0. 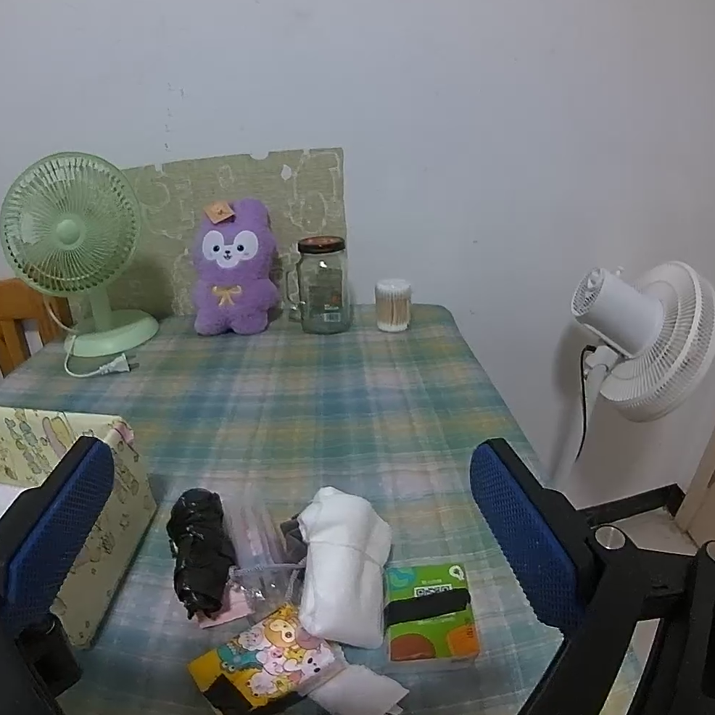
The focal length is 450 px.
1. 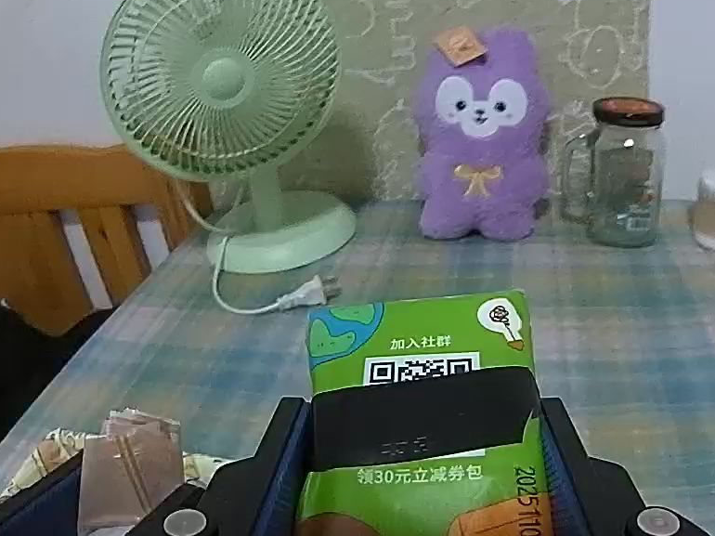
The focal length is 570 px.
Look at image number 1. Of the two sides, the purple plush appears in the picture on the right.
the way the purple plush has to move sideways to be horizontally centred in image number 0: right.
